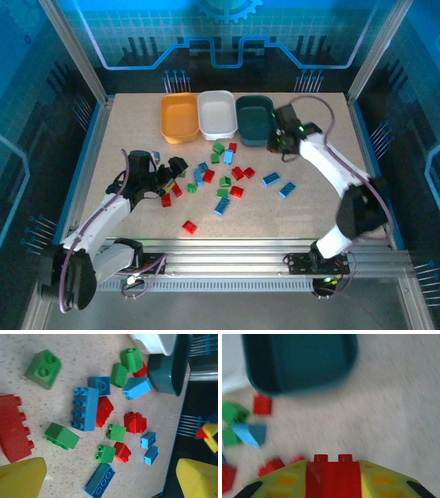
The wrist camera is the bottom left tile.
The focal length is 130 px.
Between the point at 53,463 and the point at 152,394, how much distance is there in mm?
346

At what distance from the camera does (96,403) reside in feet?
0.647

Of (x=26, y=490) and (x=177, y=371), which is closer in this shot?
(x=26, y=490)

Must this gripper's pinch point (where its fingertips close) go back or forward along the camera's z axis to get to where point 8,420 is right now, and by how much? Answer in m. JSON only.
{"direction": "forward", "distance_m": 0.024}

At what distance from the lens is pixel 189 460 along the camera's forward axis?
83mm

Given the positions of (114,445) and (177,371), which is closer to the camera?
(114,445)

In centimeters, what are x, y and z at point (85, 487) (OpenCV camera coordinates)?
(-4.4, 13.5, 24.8)

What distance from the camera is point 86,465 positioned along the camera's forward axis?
24.3 cm

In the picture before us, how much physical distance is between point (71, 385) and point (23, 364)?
65 millimetres

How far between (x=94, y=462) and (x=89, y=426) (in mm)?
101

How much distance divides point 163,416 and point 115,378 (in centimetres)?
35.7

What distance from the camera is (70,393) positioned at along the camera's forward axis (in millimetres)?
198

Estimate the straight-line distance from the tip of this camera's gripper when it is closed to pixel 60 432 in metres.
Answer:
0.092

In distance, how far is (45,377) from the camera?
14.0 cm

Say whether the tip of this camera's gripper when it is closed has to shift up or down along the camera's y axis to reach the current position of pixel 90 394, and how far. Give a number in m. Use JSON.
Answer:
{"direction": "up", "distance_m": 0.064}

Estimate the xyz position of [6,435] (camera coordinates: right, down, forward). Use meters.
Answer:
(-0.092, 0.018, 0.118)

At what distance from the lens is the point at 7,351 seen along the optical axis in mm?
135

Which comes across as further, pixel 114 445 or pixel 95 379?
pixel 114 445

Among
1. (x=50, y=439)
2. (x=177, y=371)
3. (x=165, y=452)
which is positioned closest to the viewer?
(x=50, y=439)

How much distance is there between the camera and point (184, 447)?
0.736 meters

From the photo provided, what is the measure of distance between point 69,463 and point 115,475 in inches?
5.97

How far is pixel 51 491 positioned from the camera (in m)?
0.195

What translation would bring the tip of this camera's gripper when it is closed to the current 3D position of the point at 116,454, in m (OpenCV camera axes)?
(0.014, 0.050, 0.199)

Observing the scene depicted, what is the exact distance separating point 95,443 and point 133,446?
154mm

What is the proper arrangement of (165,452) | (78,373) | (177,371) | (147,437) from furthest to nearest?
1. (165,452)
2. (177,371)
3. (147,437)
4. (78,373)

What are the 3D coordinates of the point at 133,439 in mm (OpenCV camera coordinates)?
(66, 64, 365)

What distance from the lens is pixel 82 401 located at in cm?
18.4
